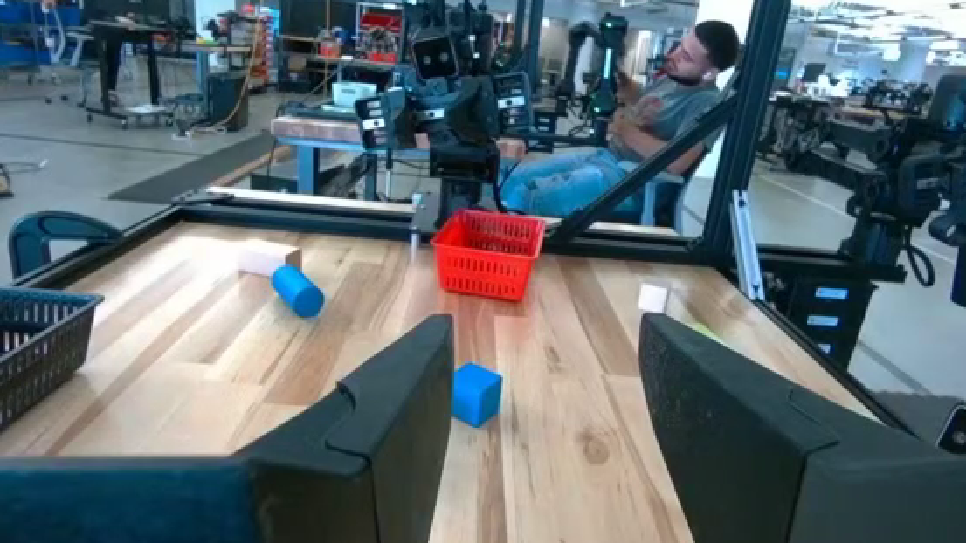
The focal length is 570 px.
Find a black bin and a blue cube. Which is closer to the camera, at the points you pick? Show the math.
Black bin: pixel (20, 362), depth ~ 33.8 cm
Blue cube: pixel (477, 381), depth ~ 40.2 cm
Compare the depths: 33.8 < 40.2
Closer: black bin
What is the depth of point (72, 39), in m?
4.41
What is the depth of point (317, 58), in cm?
411.7
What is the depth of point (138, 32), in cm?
424.0
